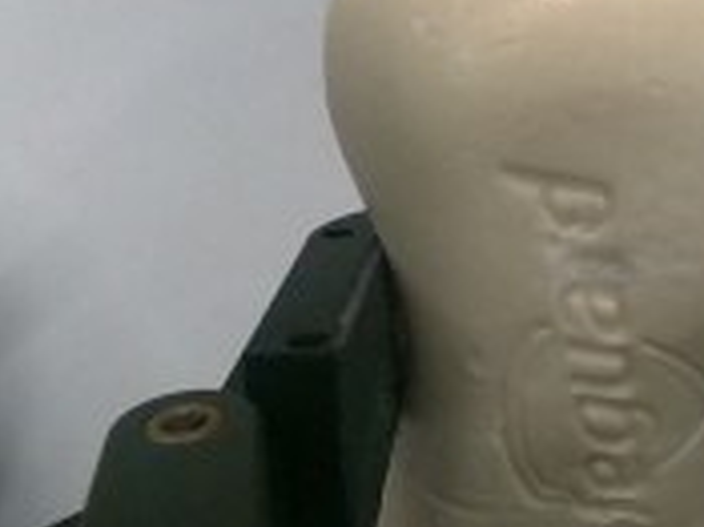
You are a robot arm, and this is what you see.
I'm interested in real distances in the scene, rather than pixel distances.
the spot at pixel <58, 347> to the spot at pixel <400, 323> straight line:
14.9 centimetres
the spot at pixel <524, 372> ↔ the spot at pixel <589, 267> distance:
1.4 centimetres
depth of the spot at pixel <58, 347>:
22.7 centimetres
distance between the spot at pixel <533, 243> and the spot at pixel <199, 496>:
3.7 centimetres
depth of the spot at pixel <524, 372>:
8.8 centimetres
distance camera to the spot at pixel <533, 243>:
8.1 centimetres
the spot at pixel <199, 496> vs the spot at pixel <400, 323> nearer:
The spot at pixel <199, 496>
